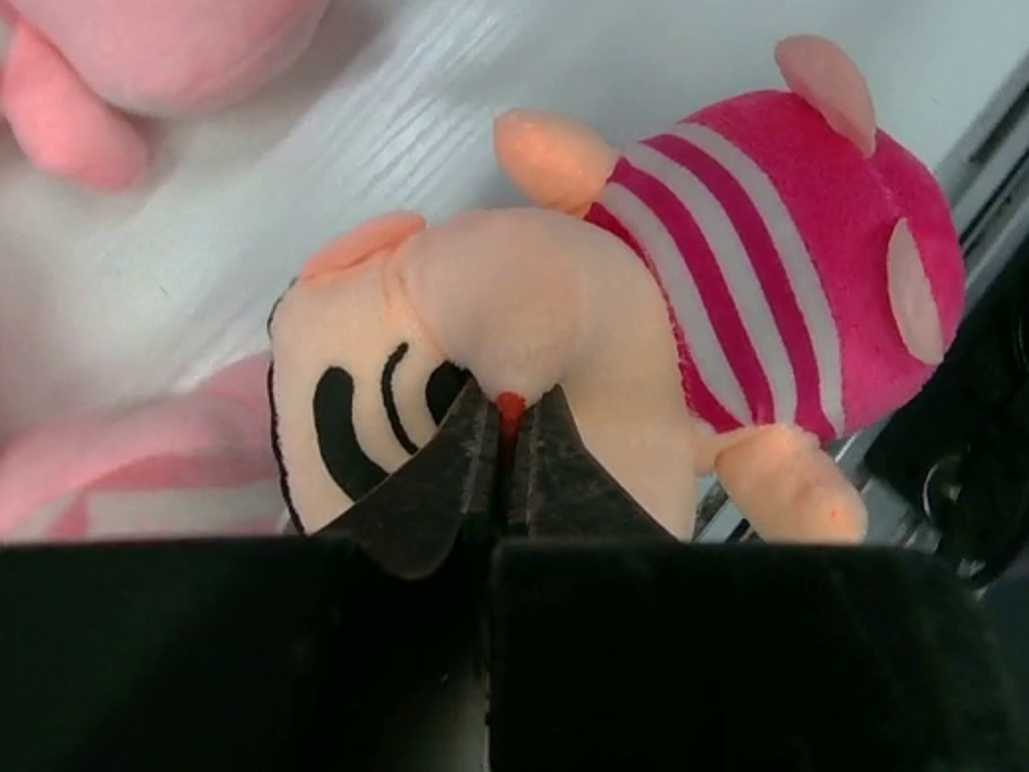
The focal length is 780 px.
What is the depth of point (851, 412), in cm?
16.6
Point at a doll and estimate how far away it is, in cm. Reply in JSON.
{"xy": [737, 288], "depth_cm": 15.7}
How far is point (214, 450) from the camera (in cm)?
20.8
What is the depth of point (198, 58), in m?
0.21
